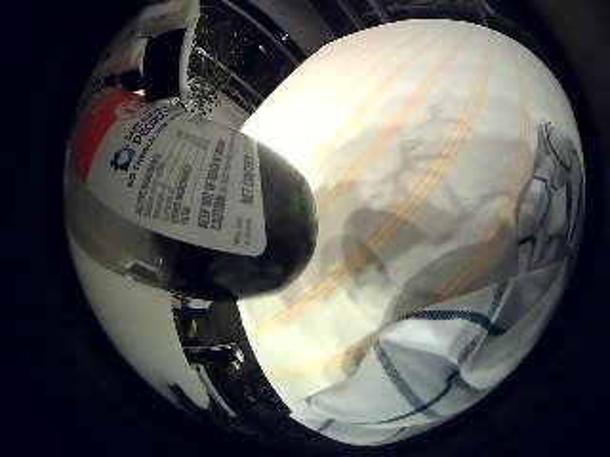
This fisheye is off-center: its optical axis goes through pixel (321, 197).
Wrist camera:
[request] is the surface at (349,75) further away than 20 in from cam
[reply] No.
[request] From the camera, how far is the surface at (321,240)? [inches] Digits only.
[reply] 5.4
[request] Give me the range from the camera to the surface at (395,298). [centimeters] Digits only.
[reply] 7.9
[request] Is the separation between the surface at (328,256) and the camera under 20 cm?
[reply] Yes.
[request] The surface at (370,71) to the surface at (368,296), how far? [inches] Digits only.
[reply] 14.0
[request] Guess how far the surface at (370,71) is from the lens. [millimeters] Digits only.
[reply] 232
